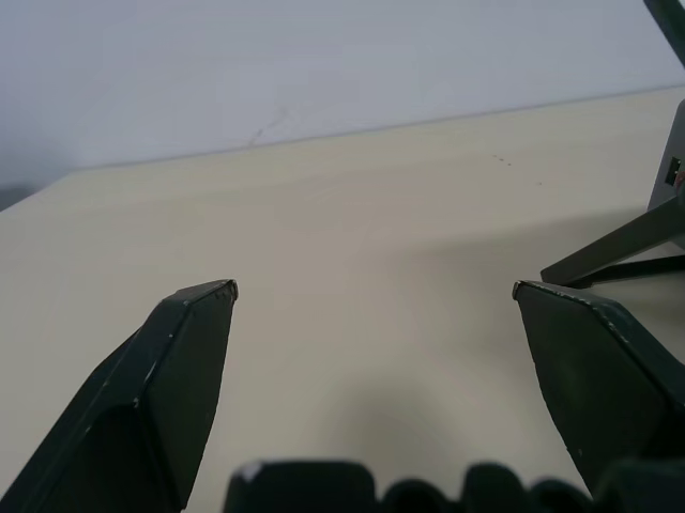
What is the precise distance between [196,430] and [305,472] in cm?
2.8

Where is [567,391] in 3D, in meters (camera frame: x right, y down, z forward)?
(0.042, 0.025, 0.079)

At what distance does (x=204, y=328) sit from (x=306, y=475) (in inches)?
1.41

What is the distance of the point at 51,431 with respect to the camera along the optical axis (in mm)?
57

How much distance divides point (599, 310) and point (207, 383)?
72 mm

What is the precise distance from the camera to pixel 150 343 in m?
0.066

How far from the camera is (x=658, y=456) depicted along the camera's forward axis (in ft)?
0.199

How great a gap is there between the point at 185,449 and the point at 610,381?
0.071 meters

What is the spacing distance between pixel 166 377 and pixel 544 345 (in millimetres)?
74

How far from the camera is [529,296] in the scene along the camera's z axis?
0.097 metres

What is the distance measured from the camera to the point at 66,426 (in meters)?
0.057

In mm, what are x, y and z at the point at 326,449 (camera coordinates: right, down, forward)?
(-5, 64, 142)

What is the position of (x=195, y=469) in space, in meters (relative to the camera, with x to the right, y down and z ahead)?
(-0.026, 0.037, 0.073)

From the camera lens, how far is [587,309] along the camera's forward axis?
75mm

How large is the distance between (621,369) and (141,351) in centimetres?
7.5

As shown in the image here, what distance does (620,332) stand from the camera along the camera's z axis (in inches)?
2.68

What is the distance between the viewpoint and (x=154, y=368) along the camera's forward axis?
0.062 meters

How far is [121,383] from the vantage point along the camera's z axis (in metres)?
0.060
